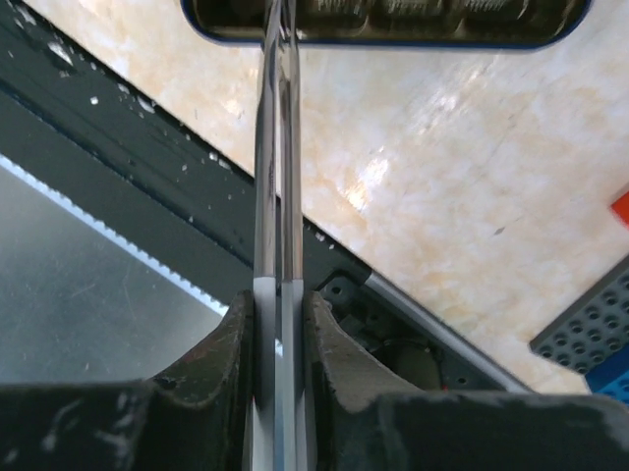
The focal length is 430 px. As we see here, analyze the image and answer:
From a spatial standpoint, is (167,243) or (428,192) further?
(167,243)

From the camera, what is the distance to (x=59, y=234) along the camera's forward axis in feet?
1.195

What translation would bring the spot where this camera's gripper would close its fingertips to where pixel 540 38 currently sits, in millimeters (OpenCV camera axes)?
(111, -109, 44)

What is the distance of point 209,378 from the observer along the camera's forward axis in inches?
2.89

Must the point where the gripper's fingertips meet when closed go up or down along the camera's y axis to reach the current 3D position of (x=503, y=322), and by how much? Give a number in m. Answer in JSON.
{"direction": "down", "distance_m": 0.048}

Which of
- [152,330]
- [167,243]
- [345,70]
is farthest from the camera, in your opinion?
[152,330]

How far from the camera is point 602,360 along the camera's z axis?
13.11 inches

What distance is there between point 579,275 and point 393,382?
0.296 metres

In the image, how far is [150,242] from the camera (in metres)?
0.354

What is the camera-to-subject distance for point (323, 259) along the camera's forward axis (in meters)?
0.339

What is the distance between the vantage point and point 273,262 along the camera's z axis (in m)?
0.127

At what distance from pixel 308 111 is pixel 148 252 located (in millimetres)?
186

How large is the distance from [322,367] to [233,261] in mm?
277

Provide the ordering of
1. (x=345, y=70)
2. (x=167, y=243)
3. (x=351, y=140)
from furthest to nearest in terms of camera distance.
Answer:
(x=167, y=243)
(x=351, y=140)
(x=345, y=70)

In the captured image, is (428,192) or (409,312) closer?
(428,192)

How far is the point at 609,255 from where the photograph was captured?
0.302 m

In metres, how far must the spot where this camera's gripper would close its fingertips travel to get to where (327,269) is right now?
0.196

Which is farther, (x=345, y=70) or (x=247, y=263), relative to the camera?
(x=247, y=263)

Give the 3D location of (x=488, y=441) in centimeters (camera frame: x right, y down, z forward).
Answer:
(1.3, 1.5, 3.2)

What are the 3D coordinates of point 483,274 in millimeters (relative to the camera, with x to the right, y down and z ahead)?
(127, 29, 325)

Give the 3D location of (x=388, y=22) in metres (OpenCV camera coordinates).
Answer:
(0.037, -0.107, 0.215)

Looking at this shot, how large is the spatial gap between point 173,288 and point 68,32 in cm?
21.4

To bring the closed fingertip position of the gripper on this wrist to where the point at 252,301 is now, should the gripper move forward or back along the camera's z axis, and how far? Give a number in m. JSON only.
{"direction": "back", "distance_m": 0.025}

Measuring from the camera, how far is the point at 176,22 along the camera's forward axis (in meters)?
0.263

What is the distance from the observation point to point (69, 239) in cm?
36.6

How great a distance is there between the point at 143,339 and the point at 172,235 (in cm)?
13.7

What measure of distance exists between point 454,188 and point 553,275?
0.103 meters
